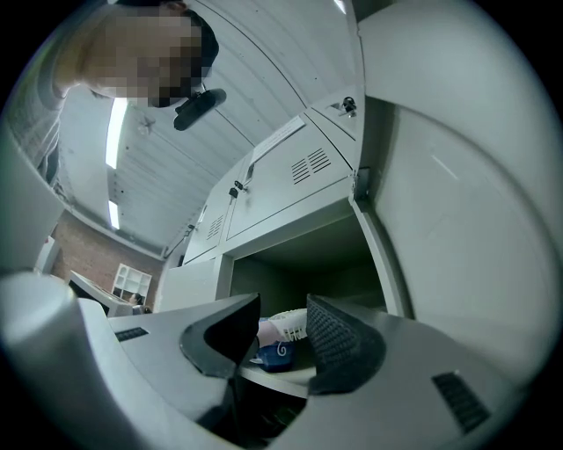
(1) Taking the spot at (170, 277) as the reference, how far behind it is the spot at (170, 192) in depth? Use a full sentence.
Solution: The spot at (170, 192) sits deeper in the scene than the spot at (170, 277), by 60.8 inches.
